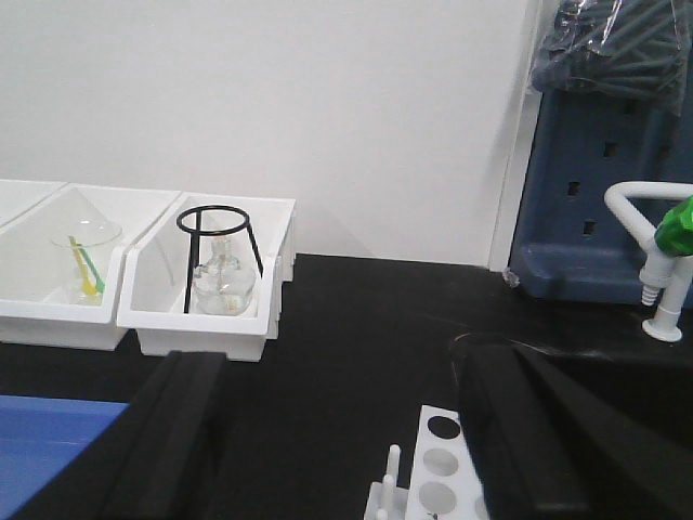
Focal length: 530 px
So how far away from us is the white tap at column 661, row 261 in this picture? Answer in a sentence.
The camera is 45.6 cm from the white tap at column 661, row 261.
In this image, which is closer: the point at column 232, row 118 or the white rack at column 433, row 477? Answer in a sentence.
The closer one is the white rack at column 433, row 477.
What's the distance to the point at column 194, row 37 from the camera position? Answer in a sentence.
I'd estimate 69.7 cm.
farther from camera: the point at column 470, row 386 than the point at column 376, row 41?
No
camera to the point at column 370, row 250 distance pls
Answer in a sentence.
It's roughly 81.4 cm from the lens.
does the camera sit more than 170 cm from the point at column 14, row 128
No
